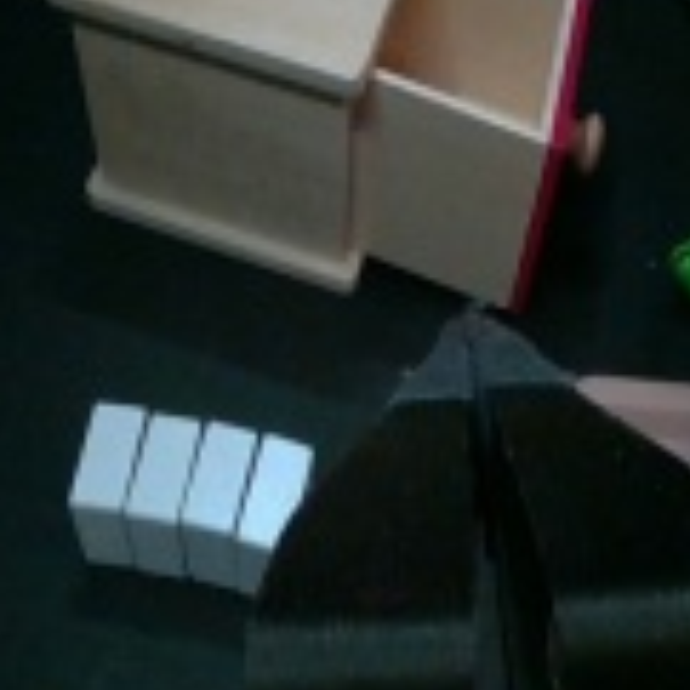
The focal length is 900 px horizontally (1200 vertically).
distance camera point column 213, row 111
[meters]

The depth is 0.395m.

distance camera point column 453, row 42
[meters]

The depth is 0.460m.

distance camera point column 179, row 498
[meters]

The depth is 0.338m.

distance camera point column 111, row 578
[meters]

The depth is 0.363m.

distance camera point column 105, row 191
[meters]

The depth is 0.451m.

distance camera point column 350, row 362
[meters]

The depth is 0.414m.

